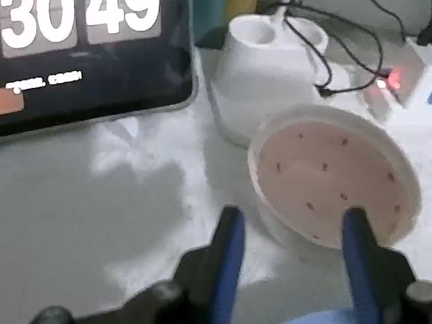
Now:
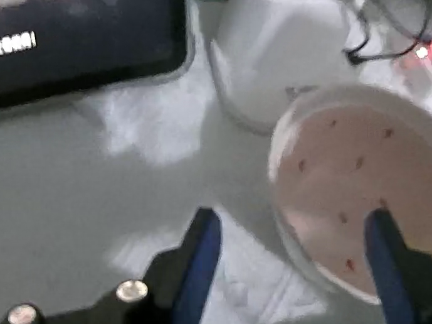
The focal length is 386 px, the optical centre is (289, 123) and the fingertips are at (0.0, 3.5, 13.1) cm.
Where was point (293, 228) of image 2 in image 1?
[274, 215]
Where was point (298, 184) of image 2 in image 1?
[276, 181]
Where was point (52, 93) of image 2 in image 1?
[91, 116]
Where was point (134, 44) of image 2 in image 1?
[153, 82]
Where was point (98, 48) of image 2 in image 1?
[126, 83]
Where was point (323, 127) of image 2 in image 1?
[292, 138]
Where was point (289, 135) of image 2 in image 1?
[264, 143]
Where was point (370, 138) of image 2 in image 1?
[330, 146]
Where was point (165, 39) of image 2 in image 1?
[176, 78]
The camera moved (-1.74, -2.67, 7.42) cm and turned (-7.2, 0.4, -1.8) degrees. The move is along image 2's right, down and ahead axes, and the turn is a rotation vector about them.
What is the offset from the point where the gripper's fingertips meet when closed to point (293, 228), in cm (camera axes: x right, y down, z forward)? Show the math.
Same point in image 1: (274, 215)
Lens distortion: small
Corrected for the turn = (274, 215) rotated by (7.2, -0.4, 1.8) degrees = (270, 164)
Disparity in y = 164 - 228 = -64 px
Pixels from centre = 164 - 123 = 41 px
Depth = (focal length * move down - pixels from centre * move ahead) / disparity = (386 * (-2.67) - 41 * 7.42) / (-64) = (-1030.62 - 304.22) / (-64) = -1334.84 / (-64) = 20.9 cm
Right of the camera = (x - centre x) * depth / focal length = (293 - 289) * 20.9 / 386 = 0.2 cm
Down from the camera = (y - centre y) * depth / focal length = (228 - 123) * 20.9 / 386 = 5.7 cm
From the fingertips = (right, down, depth) - fingertips = (0.2, 5.7, 20.9) - (0.0, 3.5, 13.1) = (0.2, 2.2, 7.8) cm
Between the fingers? no
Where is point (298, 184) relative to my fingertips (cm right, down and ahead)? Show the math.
Same point in image 1: (276, 181)
Lens distortion: small
Corrected for the turn = (276, 181) rotated by (7.2, -0.4, 1.8) degrees = (272, 132)
Disparity in y = 132 - 184 = -52 px
Pixels from centre = 132 - 123 = 9 px
Depth = (focal length * move down - pixels from centre * move ahead) / disparity = (386 * (-2.67) - 9 * 7.42) / (-52) = (-1030.62 - 66.78) / (-52) = -1097.4 / (-52) = 21.1 cm
Right of the camera = (x - centre x) * depth / focal length = (298 - 289) * 21.1 / 386 = 0.5 cm
Down from the camera = (y - centre y) * depth / focal length = (184 - 123) * 21.1 / 386 = 3.3 cm
From the fingertips = (right, down, depth) - fingertips = (0.5, 3.3, 21.1) - (0.0, 3.5, 13.1) = (0.5, -0.2, 8.0) cm
Between the fingers? no
